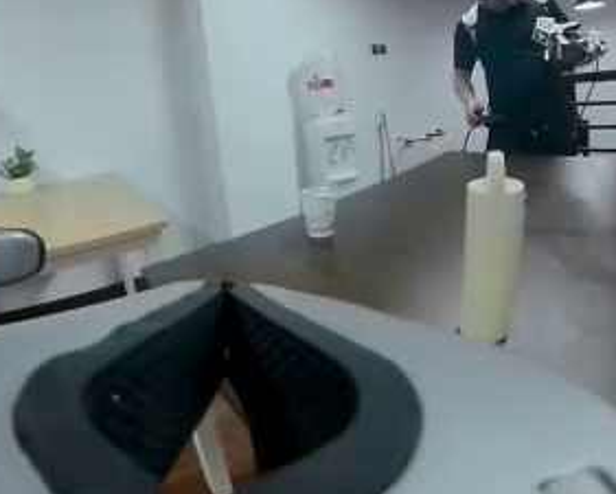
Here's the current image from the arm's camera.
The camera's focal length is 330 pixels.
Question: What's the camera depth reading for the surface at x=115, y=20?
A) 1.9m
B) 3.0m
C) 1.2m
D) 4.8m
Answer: C) 1.2m

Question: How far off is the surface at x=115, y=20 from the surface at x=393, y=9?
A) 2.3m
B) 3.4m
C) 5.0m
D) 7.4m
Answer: A) 2.3m

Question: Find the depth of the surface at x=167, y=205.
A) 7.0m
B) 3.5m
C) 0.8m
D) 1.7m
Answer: D) 1.7m

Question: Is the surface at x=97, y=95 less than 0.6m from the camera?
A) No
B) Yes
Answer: A) No

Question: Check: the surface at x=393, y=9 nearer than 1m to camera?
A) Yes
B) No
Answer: B) No

